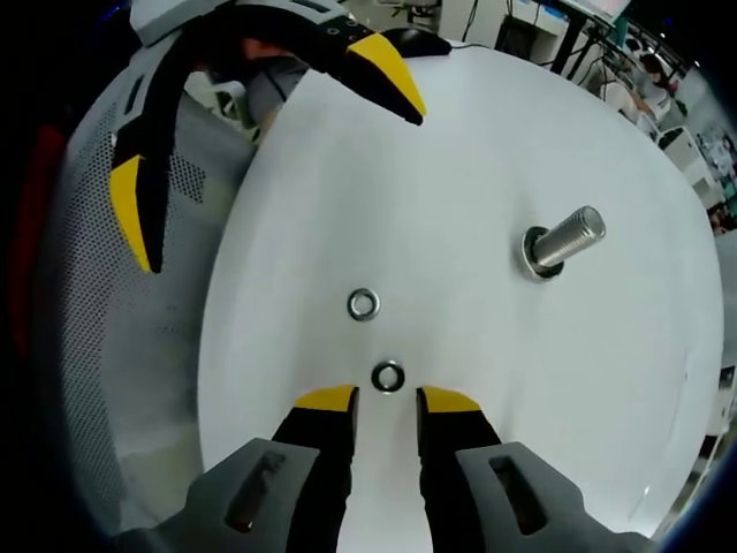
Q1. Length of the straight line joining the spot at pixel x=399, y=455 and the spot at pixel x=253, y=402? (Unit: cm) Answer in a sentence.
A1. The estimated distance from the spot at pixel x=253, y=402 to the spot at pixel x=399, y=455 is 10.0 centimeters.

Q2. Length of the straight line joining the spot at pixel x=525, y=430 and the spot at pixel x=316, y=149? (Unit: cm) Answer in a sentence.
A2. The estimated distance from the spot at pixel x=316, y=149 to the spot at pixel x=525, y=430 is 26.4 centimeters.

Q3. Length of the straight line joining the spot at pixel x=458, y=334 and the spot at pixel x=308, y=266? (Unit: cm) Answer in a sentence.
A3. The estimated distance from the spot at pixel x=308, y=266 to the spot at pixel x=458, y=334 is 10.3 centimeters.

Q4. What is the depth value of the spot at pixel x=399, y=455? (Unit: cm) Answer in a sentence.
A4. Relative to the camera, the spot at pixel x=399, y=455 sits at a depth of 12.4 centimeters.

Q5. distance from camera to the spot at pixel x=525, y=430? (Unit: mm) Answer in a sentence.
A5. The distance between the lens and the spot at pixel x=525, y=430 is 121 millimeters.

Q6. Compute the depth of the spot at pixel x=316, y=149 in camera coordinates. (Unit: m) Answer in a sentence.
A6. The spot at pixel x=316, y=149 is at a depth of 0.175 meters.

